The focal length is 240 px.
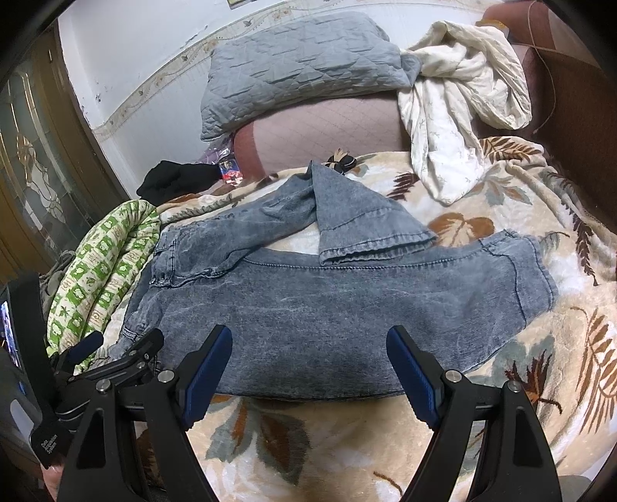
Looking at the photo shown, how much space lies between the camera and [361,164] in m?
0.505

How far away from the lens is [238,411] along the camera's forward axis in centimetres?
20.2

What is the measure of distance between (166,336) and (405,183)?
48.4 centimetres

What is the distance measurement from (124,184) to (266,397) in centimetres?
137.4

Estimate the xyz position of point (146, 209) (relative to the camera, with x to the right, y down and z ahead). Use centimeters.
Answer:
(-43.7, -14.7, 52.1)

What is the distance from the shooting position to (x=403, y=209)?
0.326 metres

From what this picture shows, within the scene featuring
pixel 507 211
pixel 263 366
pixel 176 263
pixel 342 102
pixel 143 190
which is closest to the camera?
pixel 263 366

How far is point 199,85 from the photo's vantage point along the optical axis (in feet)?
2.155

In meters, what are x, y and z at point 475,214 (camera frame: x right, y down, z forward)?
(0.264, -0.077, 0.298)

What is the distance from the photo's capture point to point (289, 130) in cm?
56.4

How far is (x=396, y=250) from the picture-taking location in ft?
0.957

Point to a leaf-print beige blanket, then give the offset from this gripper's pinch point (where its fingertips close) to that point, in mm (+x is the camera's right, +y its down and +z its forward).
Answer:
(309, 445), offset (0, 123, 34)

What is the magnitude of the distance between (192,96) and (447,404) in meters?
1.085

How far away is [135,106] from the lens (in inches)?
27.99

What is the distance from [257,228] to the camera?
1.208ft

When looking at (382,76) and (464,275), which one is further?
(382,76)

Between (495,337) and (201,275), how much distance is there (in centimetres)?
41.3

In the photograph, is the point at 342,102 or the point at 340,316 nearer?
the point at 340,316
